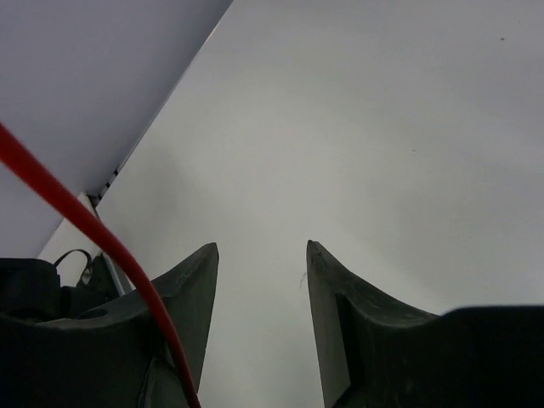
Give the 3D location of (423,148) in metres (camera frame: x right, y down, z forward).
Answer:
(0.129, -0.050, 0.288)

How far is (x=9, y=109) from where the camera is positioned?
53.0 centimetres

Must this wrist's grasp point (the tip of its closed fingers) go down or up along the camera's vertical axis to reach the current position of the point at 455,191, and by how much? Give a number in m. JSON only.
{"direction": "up", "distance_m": 0.031}

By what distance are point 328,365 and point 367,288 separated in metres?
0.03

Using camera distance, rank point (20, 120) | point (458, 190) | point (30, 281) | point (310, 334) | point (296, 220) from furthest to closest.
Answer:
point (20, 120)
point (30, 281)
point (296, 220)
point (310, 334)
point (458, 190)

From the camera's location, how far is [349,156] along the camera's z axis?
0.33 meters

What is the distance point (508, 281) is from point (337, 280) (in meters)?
0.19

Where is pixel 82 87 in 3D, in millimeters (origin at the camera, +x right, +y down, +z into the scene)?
(-327, -203, 568)

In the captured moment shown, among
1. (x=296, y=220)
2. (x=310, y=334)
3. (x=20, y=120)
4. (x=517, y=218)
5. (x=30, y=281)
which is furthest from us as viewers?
(x=20, y=120)

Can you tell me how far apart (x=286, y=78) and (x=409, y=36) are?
151mm

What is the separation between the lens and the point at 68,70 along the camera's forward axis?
1.788 feet

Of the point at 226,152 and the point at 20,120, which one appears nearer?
the point at 226,152

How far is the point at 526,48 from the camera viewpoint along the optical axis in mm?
266

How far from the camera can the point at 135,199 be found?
54.2 centimetres

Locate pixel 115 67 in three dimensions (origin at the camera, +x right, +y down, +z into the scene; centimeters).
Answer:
(-27.5, -24.2, 57.9)

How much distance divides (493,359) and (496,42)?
33.9 cm

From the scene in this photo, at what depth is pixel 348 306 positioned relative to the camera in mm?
78

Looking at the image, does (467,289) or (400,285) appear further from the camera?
(400,285)

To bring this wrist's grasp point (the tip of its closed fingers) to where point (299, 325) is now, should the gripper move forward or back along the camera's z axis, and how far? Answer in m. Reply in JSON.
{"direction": "forward", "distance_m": 0.151}

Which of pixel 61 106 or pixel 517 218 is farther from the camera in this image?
pixel 61 106

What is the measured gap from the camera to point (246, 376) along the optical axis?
1.030 ft

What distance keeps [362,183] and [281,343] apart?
16.4cm

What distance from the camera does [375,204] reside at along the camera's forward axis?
29.7 centimetres

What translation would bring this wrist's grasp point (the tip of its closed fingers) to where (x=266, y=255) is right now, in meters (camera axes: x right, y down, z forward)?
(-0.002, 0.031, 0.199)

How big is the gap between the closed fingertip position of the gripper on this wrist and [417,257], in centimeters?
16.4

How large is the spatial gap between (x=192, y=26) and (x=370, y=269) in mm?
554

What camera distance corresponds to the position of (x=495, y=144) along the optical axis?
255 millimetres
